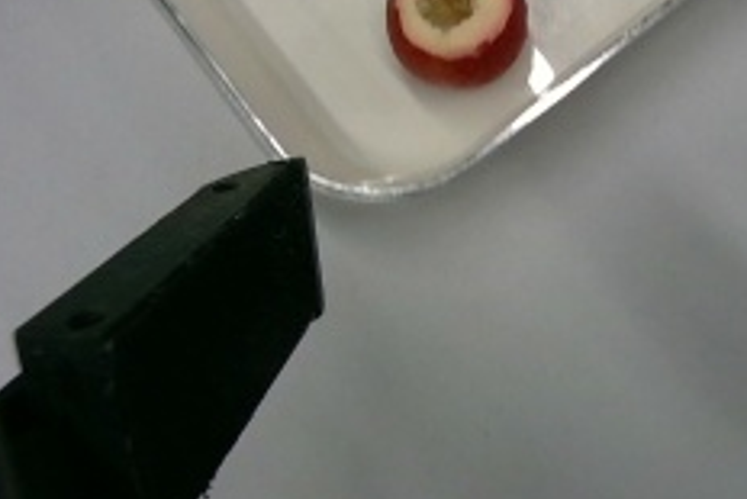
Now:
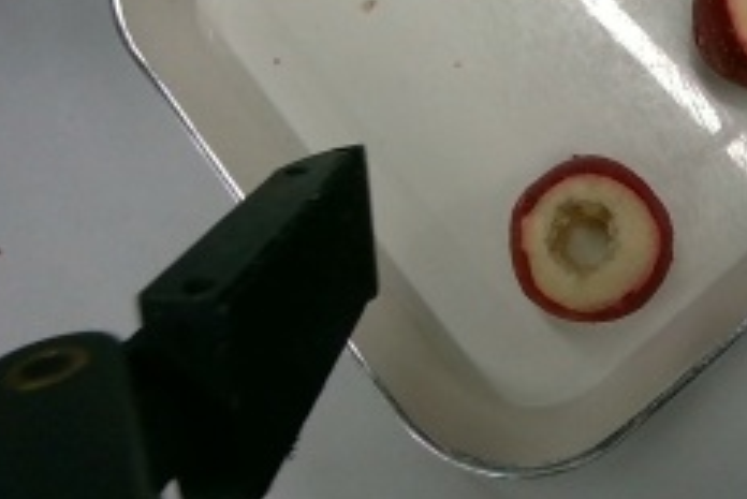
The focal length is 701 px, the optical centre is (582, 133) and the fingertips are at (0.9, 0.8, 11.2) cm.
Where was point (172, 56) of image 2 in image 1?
out of view
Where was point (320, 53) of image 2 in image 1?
out of view
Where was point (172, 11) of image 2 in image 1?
out of view
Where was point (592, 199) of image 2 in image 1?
out of view
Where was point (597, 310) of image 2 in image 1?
[456, 58]
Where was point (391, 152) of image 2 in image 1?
out of view
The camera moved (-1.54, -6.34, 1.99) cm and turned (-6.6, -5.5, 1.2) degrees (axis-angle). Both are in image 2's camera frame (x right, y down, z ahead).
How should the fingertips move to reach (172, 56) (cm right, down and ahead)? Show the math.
Same point in image 1: out of view, so can't triangulate
Depth by eye ≈ 15.0 cm
Right of the camera = (x − centre x) × depth ÷ focal length = (172 − 582) × 15.0 ÷ 701 = -8.8 cm
Down from the camera = (y − centre y) × depth ÷ focal length = (56 − 133) × 15.0 ÷ 701 = -1.6 cm
From the fingertips = (right, down, depth) − fingertips = (-8.8, -1.6, 15.0) − (0.9, 0.8, 11.2) = (-9.7, -2.4, 3.8) cm
Between the fingers? no
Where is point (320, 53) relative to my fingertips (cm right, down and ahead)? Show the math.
Same point in image 1: out of view, so can't triangulate
Depth by eye ≈ 15.7 cm
Right of the camera = (x − centre x) × depth ÷ focal length = (320 − 582) × 15.7 ÷ 701 = -5.9 cm
Down from the camera = (y − centre y) × depth ÷ focal length = (53 − 133) × 15.7 ÷ 701 = -1.8 cm
From the fingertips = (right, down, depth) − fingertips = (-5.9, -1.8, 15.7) − (0.9, 0.8, 11.2) = (-6.8, -2.6, 4.5) cm
Between the fingers? no
